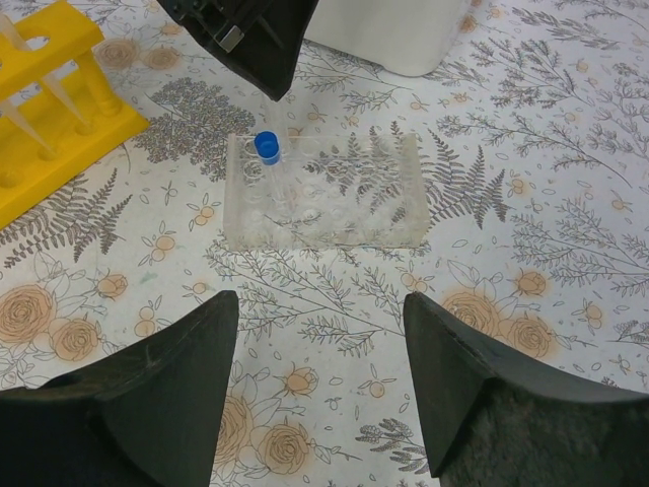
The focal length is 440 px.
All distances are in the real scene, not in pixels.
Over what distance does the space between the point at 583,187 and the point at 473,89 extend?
0.124 metres

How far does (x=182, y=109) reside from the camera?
0.360 metres

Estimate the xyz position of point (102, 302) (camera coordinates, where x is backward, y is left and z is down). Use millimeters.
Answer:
(-284, 145, 39)

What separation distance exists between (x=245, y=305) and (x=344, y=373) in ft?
0.253

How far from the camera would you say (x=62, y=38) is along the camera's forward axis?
10.33 inches

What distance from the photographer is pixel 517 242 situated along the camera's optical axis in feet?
1.048

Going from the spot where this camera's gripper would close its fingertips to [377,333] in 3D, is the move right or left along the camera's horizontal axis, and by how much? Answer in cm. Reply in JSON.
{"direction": "right", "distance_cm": 3.6}

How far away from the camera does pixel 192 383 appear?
0.322 feet

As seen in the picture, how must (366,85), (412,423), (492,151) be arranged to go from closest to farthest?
1. (412,423)
2. (492,151)
3. (366,85)

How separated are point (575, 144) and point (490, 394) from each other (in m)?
0.359

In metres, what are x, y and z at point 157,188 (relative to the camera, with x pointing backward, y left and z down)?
(-0.325, 0.124, -0.041)

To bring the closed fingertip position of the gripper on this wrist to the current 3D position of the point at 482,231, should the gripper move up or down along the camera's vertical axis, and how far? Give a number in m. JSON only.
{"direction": "up", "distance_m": 0.029}

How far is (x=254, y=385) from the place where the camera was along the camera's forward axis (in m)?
0.266

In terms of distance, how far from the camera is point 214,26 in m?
0.166

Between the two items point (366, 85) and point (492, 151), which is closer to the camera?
point (492, 151)

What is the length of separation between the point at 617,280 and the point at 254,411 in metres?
0.266

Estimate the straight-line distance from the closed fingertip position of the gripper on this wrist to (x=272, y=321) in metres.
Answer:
0.142

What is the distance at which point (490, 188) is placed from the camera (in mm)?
340

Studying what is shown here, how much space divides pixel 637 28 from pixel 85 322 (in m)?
0.557

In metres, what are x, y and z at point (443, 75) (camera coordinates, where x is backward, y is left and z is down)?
(-0.392, -0.106, -0.150)

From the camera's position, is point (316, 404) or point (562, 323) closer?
point (316, 404)

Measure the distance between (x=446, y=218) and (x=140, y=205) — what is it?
8.84 inches

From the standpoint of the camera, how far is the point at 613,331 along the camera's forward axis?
0.961 feet

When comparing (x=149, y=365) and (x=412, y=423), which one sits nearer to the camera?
(x=149, y=365)

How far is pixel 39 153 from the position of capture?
31.5 centimetres

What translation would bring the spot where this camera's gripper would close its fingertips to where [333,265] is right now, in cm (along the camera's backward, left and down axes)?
(-15.5, -0.7, -0.5)

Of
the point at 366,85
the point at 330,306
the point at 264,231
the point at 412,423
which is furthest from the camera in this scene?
the point at 366,85
